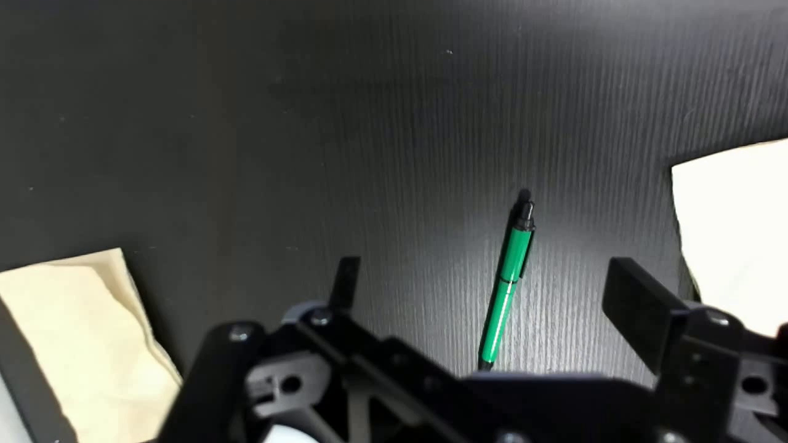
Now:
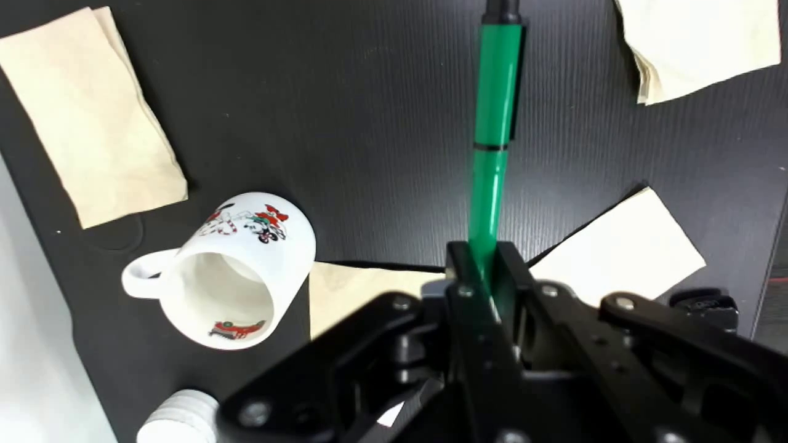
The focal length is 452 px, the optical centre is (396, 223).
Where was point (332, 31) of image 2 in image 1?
[366, 288]
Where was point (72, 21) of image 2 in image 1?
[79, 263]
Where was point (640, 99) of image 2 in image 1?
hidden
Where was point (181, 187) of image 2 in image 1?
hidden
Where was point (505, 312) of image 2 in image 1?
on the gripper
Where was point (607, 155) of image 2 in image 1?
hidden
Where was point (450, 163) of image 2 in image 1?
hidden
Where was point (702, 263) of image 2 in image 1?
out of view
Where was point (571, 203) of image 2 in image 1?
out of view
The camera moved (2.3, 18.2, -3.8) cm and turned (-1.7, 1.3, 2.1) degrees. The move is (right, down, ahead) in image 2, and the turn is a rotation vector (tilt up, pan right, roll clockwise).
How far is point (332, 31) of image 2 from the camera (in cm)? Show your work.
Match in image 1: (366, 288)
Lens distortion: small
Corrected for the turn = (366, 288) rotated by (1.7, -1.3, -2.1) degrees = (358, 276)
Parallax in y = 276 - 31 = 245 px
Pixels from centre = 276 - 223 = 53 px
Depth = (focal length × move down - pixels from centre × move ahead) / parallax = (452 × 18.2 - 53 × (-3.8)) / 245 = (8226.4 - (-201.4)) / 245 = 8427.8 / 245 = 34.4 cm
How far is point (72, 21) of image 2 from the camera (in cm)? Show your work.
Match in image 1: (79, 263)
Lens distortion: small
Corrected for the turn = (79, 263) rotated by (1.7, -1.3, -2.1) degrees = (66, 262)
Parallax in y = 262 - 21 = 241 px
Pixels from centre = 262 - 223 = 39 px
Depth = (focal length × move down - pixels from centre × move ahead) / parallax = (452 × 18.2 - 39 × (-3.8)) / 241 = (8226.4 - (-148.2)) / 241 = 8374.6 / 241 = 34.7 cm
